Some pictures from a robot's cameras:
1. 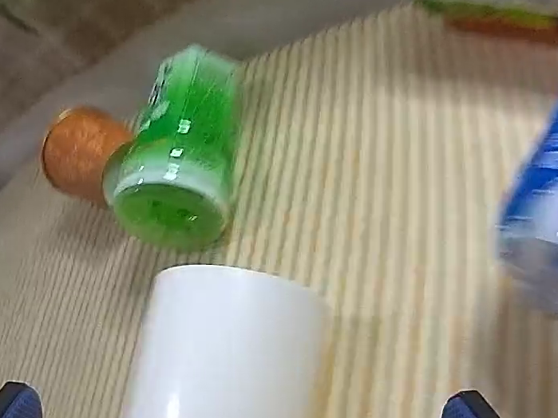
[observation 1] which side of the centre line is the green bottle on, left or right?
left

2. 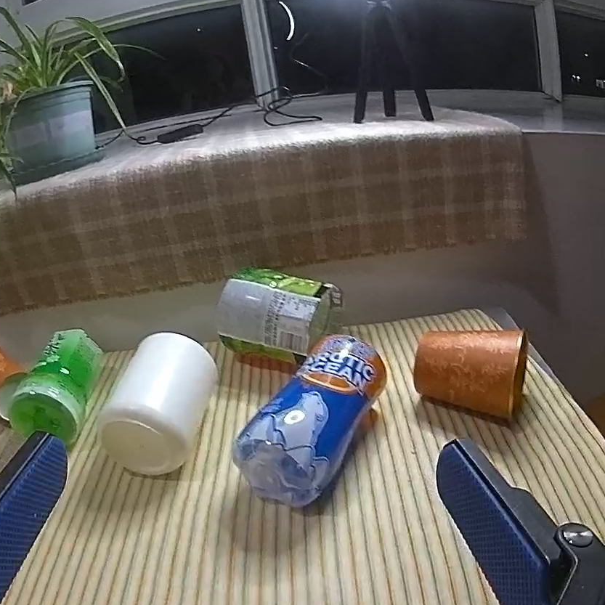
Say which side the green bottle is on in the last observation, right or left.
left

